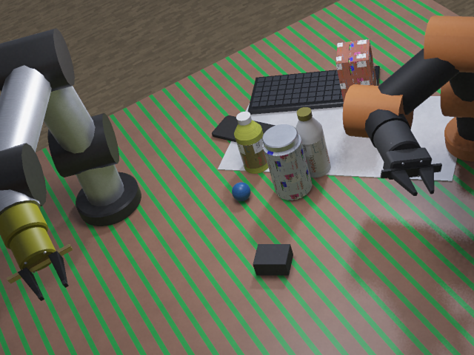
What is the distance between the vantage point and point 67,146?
179.9 cm

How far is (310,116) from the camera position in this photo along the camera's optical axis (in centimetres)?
179.8

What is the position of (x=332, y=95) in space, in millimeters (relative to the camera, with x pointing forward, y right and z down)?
(2051, 220, -189)

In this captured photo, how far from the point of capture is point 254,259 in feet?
5.604

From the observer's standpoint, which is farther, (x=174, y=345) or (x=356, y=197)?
(x=356, y=197)

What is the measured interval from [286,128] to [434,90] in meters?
0.311

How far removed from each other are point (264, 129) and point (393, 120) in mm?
470

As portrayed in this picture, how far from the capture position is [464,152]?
1.794m

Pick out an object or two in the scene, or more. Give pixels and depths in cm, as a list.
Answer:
- keyboard [298,92]: 208.8 cm
- box [272,259]: 169.5 cm

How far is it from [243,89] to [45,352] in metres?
0.819

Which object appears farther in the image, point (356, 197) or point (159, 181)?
point (159, 181)

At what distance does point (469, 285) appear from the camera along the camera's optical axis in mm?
1583

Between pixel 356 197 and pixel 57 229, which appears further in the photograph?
pixel 57 229

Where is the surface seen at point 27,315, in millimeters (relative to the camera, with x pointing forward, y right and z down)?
(1787, -418, 276)

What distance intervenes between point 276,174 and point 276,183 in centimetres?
2.9

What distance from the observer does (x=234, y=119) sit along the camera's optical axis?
6.835ft

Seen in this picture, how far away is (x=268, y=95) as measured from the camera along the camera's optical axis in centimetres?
210.7

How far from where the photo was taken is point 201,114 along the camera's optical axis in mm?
2146
